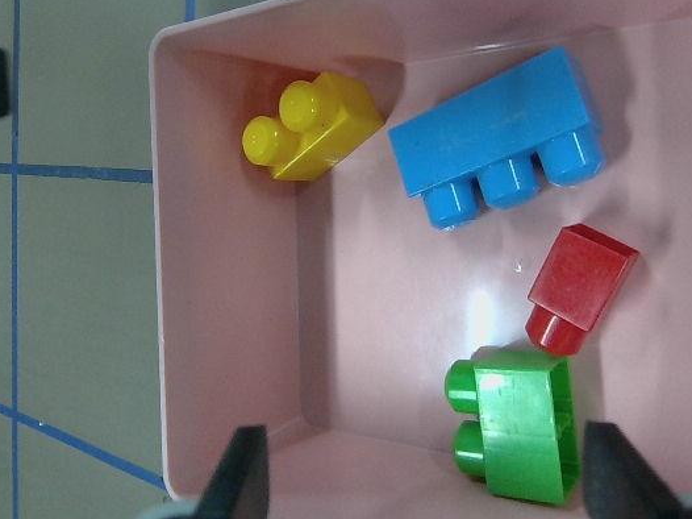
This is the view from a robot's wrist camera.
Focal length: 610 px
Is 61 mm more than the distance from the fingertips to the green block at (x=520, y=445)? no
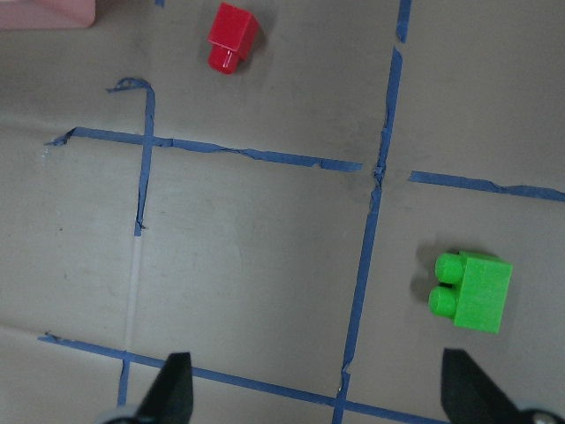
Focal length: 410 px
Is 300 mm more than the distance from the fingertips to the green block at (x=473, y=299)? yes
